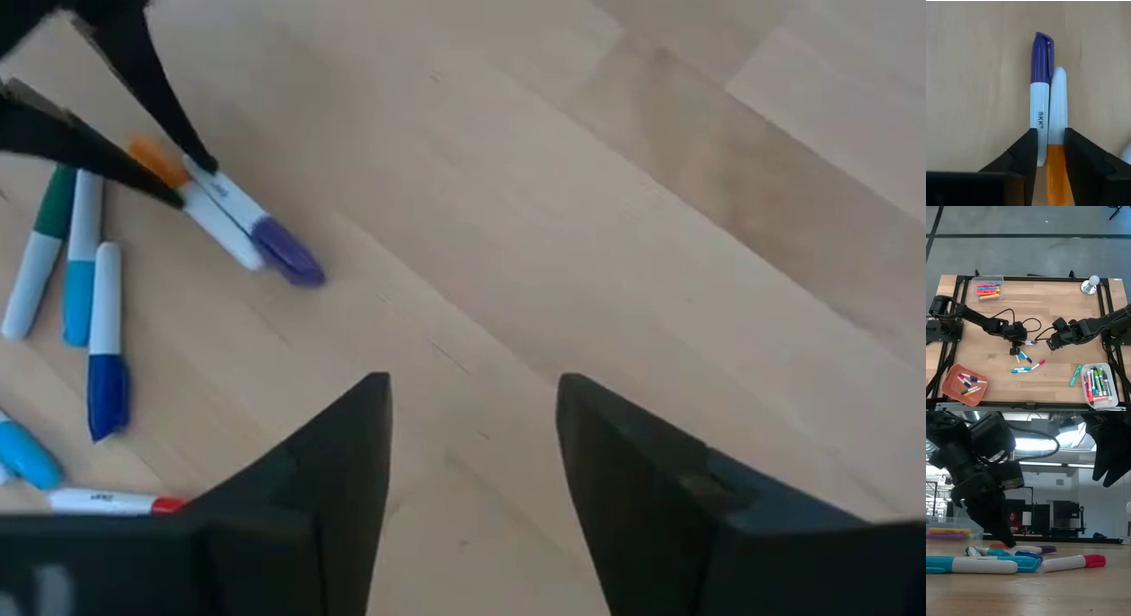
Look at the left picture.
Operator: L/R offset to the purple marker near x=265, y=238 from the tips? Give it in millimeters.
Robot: left: 80mm
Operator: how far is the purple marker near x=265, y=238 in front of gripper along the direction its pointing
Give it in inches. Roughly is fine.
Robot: 6in
